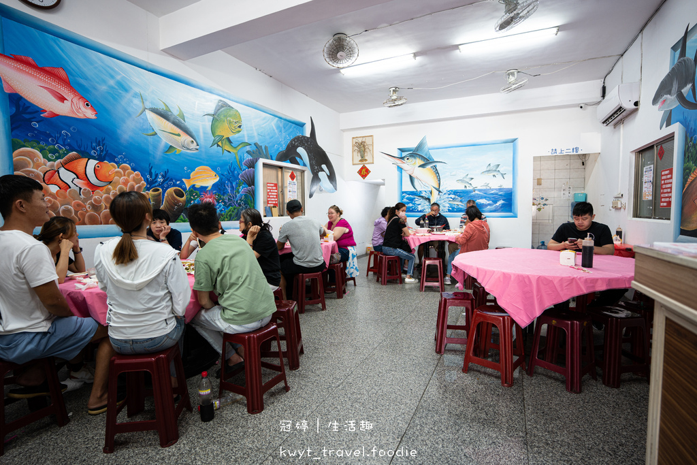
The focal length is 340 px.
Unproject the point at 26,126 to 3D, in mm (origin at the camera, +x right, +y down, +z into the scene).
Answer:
(-2718, -892, 2854)

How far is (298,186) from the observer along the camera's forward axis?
256 inches

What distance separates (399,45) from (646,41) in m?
3.00

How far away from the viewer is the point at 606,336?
7.77ft

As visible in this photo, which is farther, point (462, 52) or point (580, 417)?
point (462, 52)

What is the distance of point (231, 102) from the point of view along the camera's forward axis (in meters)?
4.93

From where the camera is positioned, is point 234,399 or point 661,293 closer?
point 661,293

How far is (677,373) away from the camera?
1.13 m

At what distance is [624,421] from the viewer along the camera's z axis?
6.43 ft

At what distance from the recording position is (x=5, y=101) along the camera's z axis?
2734mm

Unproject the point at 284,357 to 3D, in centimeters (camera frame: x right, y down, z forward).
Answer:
(-54, 106, 287)

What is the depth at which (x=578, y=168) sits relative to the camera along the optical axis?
716cm

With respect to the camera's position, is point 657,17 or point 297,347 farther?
point 657,17

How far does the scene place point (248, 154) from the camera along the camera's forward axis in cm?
521

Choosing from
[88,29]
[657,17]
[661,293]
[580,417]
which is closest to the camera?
[661,293]

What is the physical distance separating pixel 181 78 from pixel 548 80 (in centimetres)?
602

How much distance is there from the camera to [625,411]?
2051mm

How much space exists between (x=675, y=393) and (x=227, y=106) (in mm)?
5249

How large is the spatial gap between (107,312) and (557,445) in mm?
2529

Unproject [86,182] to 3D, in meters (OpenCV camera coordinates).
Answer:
(-2.53, -0.48, 3.25)

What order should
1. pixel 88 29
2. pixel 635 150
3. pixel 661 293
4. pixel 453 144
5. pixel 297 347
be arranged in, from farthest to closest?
pixel 453 144 > pixel 635 150 > pixel 88 29 > pixel 297 347 > pixel 661 293

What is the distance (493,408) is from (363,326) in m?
1.68

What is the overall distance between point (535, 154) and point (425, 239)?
122 inches
